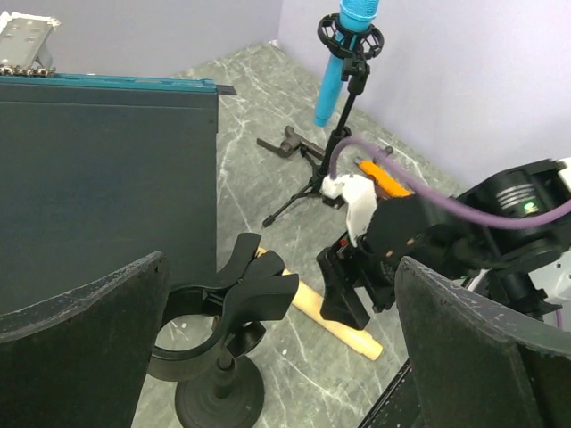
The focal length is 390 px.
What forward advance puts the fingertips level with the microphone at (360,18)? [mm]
about 431 mm
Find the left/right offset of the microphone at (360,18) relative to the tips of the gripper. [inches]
3 in right
